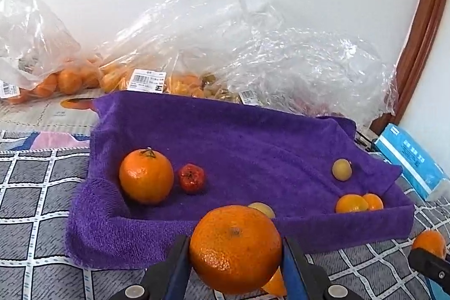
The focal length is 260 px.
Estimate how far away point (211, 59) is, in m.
0.38
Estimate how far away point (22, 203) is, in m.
0.15
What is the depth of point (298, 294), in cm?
8.4
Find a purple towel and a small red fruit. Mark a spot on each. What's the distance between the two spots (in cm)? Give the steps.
Purple towel: at (240, 141), depth ≈ 32.2 cm
Small red fruit: at (191, 178), depth ≈ 20.9 cm
Gap across the image ≈ 6.1 cm
Depth gap = 32.2 − 20.9 = 11.3 cm
Straight-line distance = √(gap across the image² + depth gap²) = √(6.1² + 11.3²) = 12.8 cm
